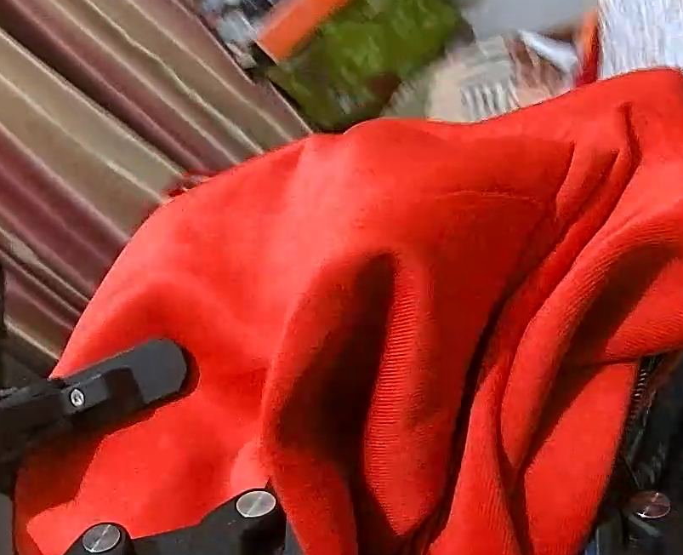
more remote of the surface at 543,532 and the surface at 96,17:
surface at 96,17
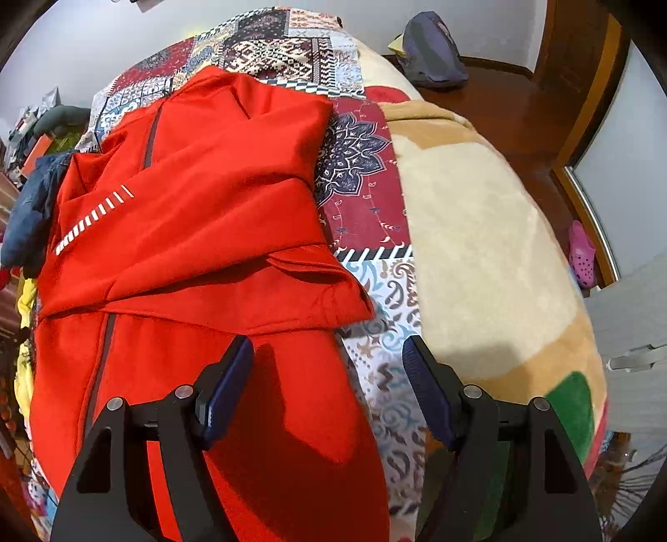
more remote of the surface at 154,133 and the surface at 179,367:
surface at 154,133
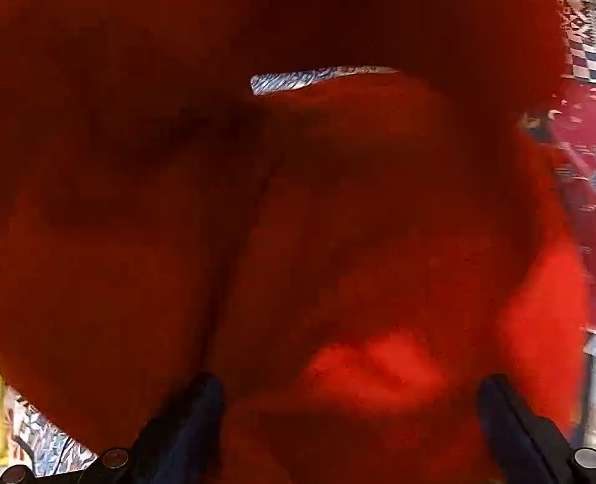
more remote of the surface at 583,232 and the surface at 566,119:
surface at 566,119
